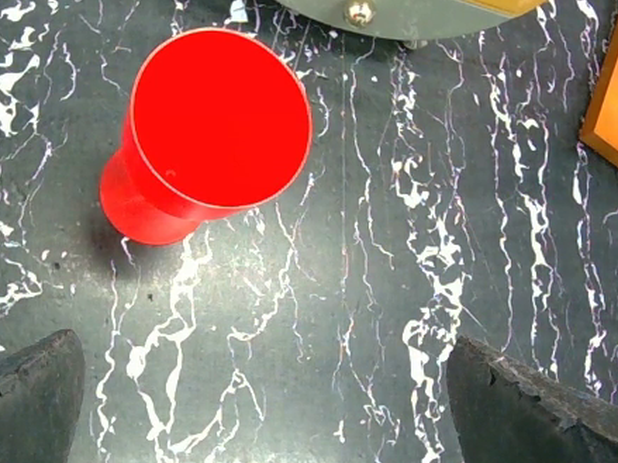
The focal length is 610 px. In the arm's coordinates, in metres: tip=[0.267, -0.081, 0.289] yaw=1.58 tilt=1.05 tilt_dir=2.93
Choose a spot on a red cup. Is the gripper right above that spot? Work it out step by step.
Red cup: pixel (211, 154)
Where the gripper would land: (118, 351)
Error right in the picture ≈ 0.038 m
Error up in the picture ≈ 0.114 m
Picture right, in the arm's axes = (cos(yaw), sin(yaw)) = (cos(1.58), sin(1.58)) = (-0.009, 1.000)
Picture up, in the arm's axes = (-sin(yaw), cos(yaw)) = (-1.000, -0.009)
Move = error right · picture right + error up · picture up = 0.038 · (-0.009, 1.000) + 0.114 · (-1.000, -0.009) = (-0.114, 0.037) m
Target = tip + move = (0.267, -0.081) + (-0.114, 0.037) = (0.153, -0.044) m
Length of the move = √((-0.114)² + 0.037²) = 0.120 m
Lined up (within 0.02 m)? 0.120 ≥ 0.02, so no
